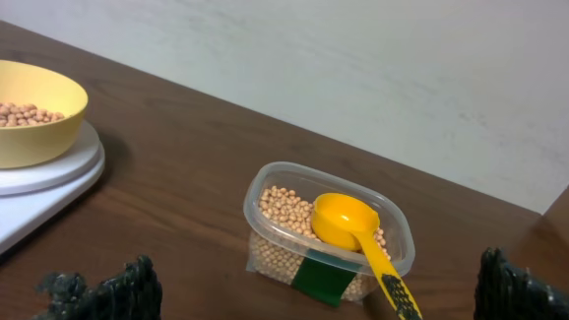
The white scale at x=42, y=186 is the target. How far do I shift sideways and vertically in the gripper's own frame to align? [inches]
Left by 9 in, then down by 2 in.
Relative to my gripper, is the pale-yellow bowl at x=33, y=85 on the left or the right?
Left.
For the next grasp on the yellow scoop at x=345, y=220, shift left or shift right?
Right.
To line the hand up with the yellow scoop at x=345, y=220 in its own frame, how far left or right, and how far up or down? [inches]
Right by 1 in, then down by 4 in.
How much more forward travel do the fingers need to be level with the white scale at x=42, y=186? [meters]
0.16 m.
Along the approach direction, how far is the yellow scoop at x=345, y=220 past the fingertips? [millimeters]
193 mm.
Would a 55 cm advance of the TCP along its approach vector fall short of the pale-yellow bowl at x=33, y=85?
No.
